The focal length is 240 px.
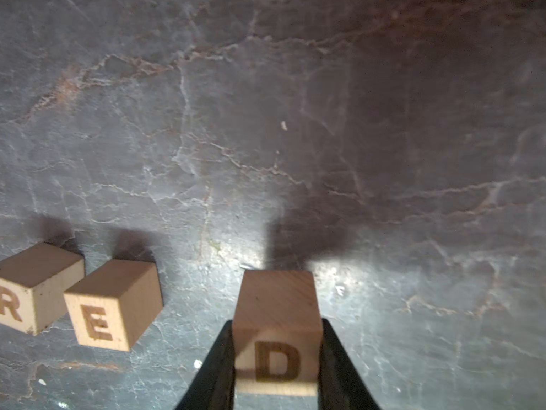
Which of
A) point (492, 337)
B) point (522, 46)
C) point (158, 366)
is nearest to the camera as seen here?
point (522, 46)

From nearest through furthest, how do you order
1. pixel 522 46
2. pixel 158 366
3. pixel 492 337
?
pixel 522 46, pixel 492 337, pixel 158 366

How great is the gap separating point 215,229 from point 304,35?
9.0 centimetres

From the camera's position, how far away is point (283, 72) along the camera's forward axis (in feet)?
0.318

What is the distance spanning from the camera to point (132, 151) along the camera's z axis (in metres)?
0.119

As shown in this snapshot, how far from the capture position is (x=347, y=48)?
91 mm

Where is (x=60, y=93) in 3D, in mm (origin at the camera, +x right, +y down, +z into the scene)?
(-105, -51, 117)

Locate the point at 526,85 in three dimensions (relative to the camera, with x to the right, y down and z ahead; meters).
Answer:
(0.091, -0.040, 0.085)

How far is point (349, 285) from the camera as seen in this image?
0.394 feet

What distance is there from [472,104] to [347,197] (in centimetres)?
5.6

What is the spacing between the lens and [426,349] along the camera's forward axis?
123 millimetres

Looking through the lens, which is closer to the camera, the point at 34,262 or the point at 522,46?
the point at 522,46

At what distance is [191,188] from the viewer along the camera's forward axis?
4.69 inches

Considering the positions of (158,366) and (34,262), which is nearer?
(34,262)

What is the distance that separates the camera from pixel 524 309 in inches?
4.27

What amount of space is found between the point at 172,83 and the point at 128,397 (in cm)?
20.4

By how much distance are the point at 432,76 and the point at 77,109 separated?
0.522ft

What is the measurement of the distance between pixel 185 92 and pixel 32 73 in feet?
0.267

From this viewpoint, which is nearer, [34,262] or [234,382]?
[234,382]

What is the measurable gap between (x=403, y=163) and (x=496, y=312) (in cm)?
8.0

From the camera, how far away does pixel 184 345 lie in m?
0.152

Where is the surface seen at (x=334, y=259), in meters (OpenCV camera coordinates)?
(0.030, 0.025, 0.117)

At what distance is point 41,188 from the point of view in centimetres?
13.6
